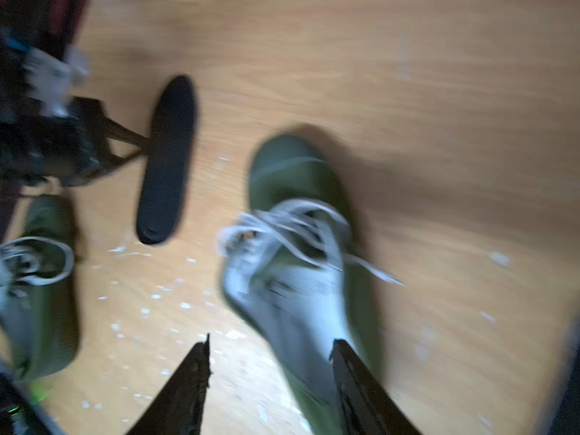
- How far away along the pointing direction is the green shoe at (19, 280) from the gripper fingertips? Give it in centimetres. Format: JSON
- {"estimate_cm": 20.5}
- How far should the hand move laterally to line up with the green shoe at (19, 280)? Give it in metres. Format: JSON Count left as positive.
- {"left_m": 0.346}
